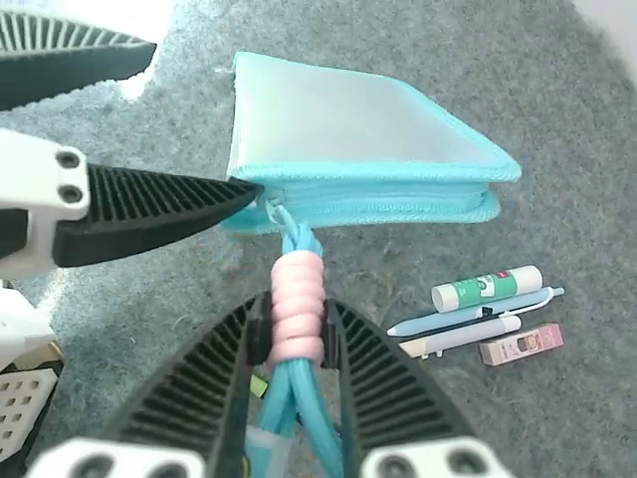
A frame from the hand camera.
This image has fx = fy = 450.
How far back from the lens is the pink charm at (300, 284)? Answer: 132 millimetres
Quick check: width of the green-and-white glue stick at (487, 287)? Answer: 18 millimetres
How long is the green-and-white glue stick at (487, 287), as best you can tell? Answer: 86 millimetres
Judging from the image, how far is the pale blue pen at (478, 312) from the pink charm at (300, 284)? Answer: 242 millimetres
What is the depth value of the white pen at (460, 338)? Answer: 331 millimetres
